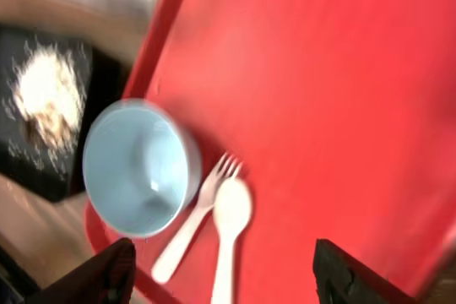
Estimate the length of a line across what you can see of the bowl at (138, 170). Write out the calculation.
Actual size ≈ 11.3 cm
Opposite edges: (96, 209), (176, 125)
Size in the image = √((176 − 96)² + (209 − 125)²) = 116 px
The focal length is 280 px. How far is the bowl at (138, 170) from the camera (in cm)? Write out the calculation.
Distance from the camera = focal length × actual size / size in the image = 280 × 11.3 / 116 = 27.3 cm
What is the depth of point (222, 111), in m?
0.261
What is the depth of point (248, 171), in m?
0.253
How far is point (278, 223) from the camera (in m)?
0.244
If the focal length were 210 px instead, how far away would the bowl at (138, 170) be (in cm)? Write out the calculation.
Distance from the camera = focal length × actual size / size in the image = 210 × 11.3 / 116 = 20.5 cm
